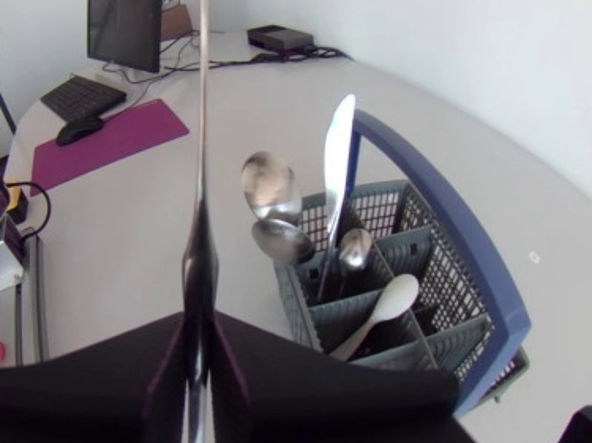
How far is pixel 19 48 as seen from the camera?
1737 millimetres

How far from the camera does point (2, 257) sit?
13.21 inches

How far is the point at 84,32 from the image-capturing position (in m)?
1.93

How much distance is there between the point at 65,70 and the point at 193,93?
1.94m

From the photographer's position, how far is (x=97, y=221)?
49.6 cm

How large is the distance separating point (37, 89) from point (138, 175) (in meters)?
2.27

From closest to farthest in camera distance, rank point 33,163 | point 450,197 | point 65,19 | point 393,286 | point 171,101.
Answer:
point 450,197 → point 393,286 → point 33,163 → point 171,101 → point 65,19

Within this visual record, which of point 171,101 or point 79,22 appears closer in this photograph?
point 171,101

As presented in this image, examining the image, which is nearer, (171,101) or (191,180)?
(191,180)

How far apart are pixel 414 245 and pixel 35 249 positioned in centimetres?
48.2

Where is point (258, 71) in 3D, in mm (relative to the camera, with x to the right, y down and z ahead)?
(-89, -417, 937)

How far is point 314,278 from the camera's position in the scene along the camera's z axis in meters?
0.31

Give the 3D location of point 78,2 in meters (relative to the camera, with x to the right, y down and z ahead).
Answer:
(-1.367, -1.537, 1.771)

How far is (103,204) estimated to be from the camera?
52.6 centimetres

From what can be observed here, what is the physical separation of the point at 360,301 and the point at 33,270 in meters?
0.41

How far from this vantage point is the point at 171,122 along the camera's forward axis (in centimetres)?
72.7

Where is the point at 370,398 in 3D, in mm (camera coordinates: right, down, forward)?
(12, 24, 45)

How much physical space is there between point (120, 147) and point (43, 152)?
9.15 inches

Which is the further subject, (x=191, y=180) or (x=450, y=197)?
(x=191, y=180)

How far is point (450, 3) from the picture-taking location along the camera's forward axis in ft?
2.07

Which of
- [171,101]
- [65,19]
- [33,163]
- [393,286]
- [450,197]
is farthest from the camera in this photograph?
[65,19]

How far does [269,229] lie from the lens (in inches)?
9.41

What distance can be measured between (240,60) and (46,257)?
2.762 ft
